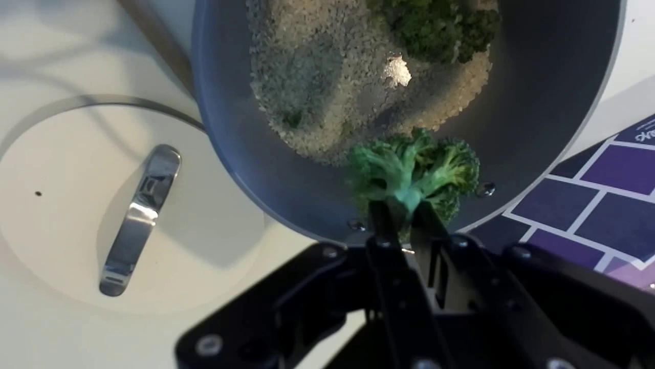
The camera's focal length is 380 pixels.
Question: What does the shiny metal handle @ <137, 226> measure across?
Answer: Best guess: 0.023 metres.

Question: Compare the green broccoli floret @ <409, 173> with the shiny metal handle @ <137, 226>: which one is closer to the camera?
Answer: Should be the green broccoli floret.

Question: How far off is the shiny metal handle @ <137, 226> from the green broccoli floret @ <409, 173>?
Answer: The distance is about 0.227 metres.

